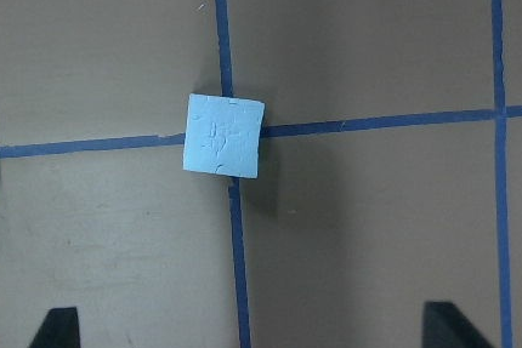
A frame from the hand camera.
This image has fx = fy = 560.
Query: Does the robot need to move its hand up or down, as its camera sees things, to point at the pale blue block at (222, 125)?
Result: up
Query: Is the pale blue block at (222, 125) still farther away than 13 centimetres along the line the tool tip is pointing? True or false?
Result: true
